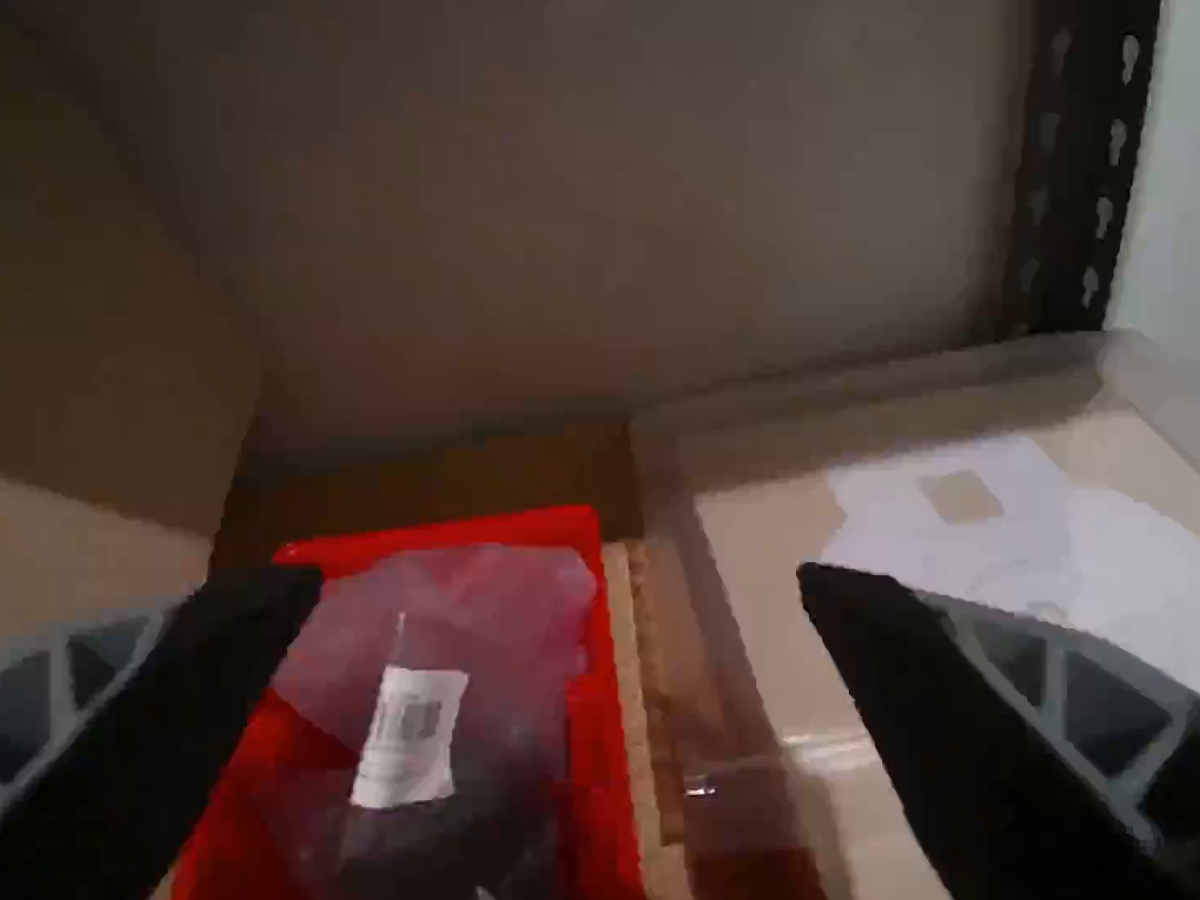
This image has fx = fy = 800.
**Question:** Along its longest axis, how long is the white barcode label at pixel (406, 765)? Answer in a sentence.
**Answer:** Measured along its longest side, the white barcode label at pixel (406, 765) is about 30 millimeters.

